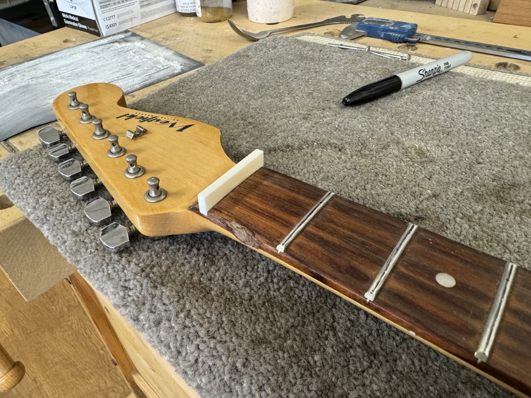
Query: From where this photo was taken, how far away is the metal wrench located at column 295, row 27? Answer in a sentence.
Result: The metal wrench located at column 295, row 27 lies at roughly 59.1 cm from the camera.
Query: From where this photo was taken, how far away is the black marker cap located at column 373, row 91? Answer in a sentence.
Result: The black marker cap located at column 373, row 91 lies at roughly 40.1 cm from the camera.
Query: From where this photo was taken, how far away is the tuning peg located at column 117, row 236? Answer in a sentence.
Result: The tuning peg located at column 117, row 236 lies at roughly 28.7 cm from the camera.
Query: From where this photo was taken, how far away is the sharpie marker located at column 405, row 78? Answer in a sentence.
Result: The sharpie marker located at column 405, row 78 lies at roughly 41.6 cm from the camera.
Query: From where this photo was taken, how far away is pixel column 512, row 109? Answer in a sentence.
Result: Pixel column 512, row 109 lies at roughly 38.6 cm from the camera.
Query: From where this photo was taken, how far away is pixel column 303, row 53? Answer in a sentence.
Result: Pixel column 303, row 53 lies at roughly 48.7 cm from the camera.
